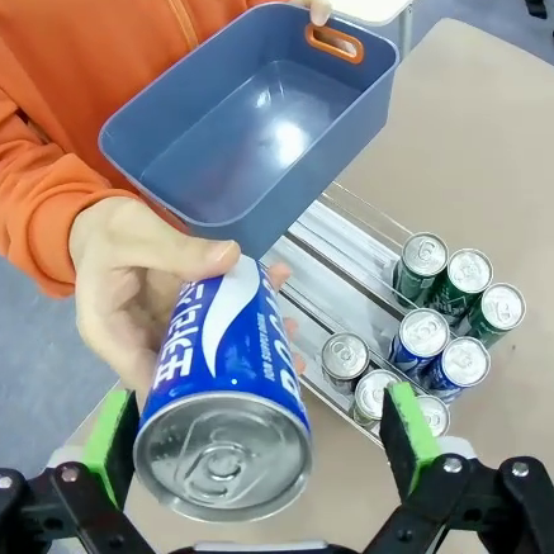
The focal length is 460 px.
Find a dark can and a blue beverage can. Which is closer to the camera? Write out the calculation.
Dark can: at (425, 255), depth ≈ 47.8 cm
Blue beverage can: at (460, 367), depth ≈ 42.1 cm
Compare the depths: 42.1 < 47.8
Answer: blue beverage can
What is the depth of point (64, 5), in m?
0.372
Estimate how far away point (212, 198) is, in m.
0.480
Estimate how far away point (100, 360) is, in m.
1.596
